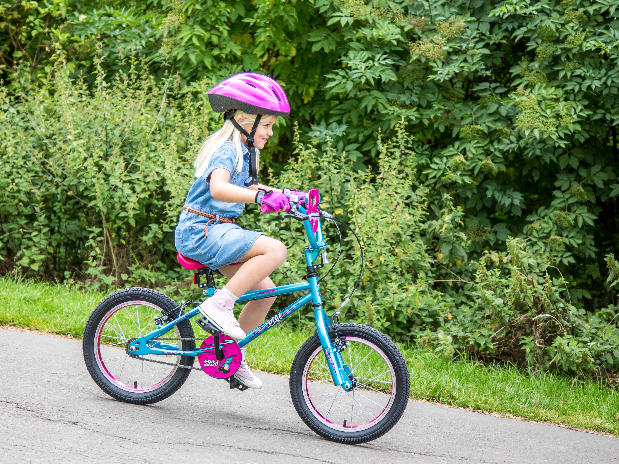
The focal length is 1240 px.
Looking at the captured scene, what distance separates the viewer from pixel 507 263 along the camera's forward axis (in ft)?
41.4

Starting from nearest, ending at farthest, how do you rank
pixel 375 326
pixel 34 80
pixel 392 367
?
pixel 392 367 → pixel 375 326 → pixel 34 80

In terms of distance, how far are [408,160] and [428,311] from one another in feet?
6.59

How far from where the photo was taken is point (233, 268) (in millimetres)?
7415

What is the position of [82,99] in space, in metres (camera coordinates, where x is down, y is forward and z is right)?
(-1.51, 14.13, -2.59)

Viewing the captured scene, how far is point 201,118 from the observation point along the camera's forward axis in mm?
13627

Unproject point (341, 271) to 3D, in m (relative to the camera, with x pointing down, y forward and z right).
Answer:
(0.39, 12.27, 0.31)

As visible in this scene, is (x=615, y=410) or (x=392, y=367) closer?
(x=392, y=367)

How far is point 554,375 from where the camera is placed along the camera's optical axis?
10.6 metres

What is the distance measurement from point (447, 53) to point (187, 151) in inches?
122

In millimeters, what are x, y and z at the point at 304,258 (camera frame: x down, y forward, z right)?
(273, 12625, -51)

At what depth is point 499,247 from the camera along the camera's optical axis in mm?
14732

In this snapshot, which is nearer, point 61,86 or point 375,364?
point 375,364

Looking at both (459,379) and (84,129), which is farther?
(84,129)

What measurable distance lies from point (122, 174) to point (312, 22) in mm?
3106

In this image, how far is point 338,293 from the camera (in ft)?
39.0

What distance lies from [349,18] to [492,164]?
2113mm

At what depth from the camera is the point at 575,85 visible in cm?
1223

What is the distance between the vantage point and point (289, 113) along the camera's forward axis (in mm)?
13211

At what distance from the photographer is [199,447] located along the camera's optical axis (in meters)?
6.65

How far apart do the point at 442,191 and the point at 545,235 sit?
1380 mm

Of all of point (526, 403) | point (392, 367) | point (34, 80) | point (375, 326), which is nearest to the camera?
point (392, 367)

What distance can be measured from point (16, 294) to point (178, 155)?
8.37 feet
